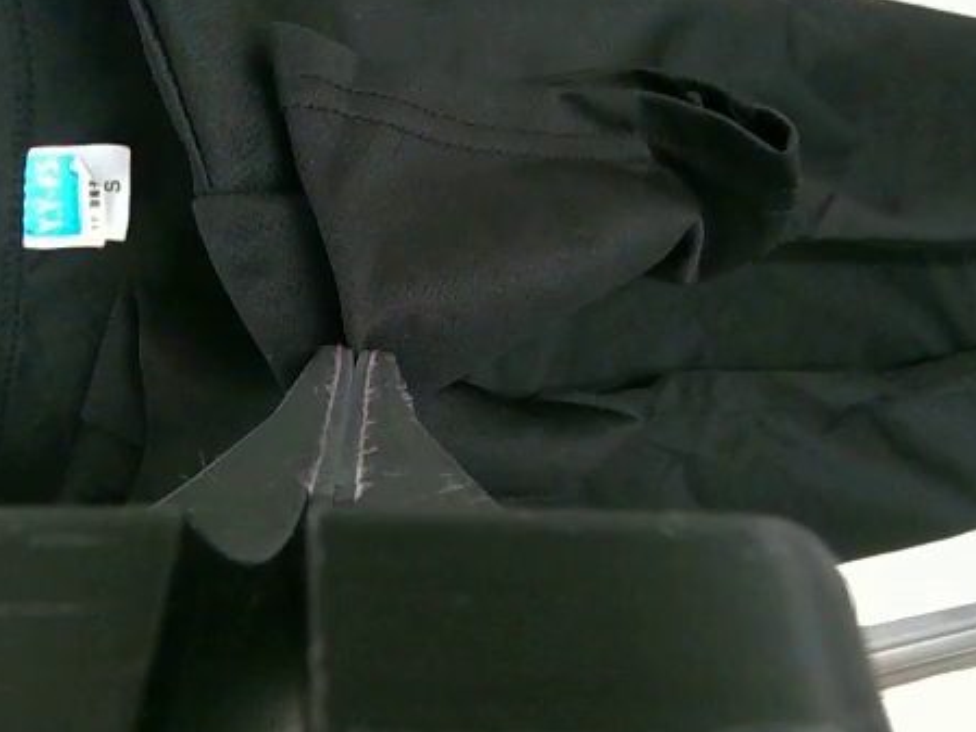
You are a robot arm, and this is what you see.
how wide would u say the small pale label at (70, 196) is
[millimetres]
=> ~24 mm.
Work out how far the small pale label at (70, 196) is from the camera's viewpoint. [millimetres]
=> ~208 mm.
